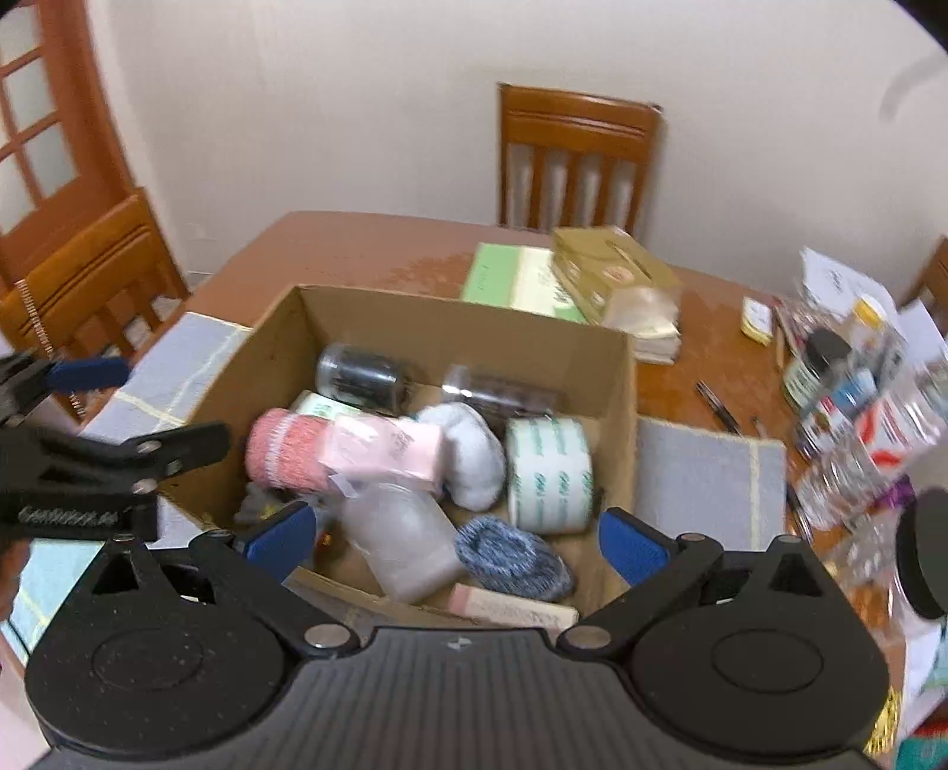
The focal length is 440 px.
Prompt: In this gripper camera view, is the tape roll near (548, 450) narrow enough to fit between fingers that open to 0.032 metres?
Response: nope

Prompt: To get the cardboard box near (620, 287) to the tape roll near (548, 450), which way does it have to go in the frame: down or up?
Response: down

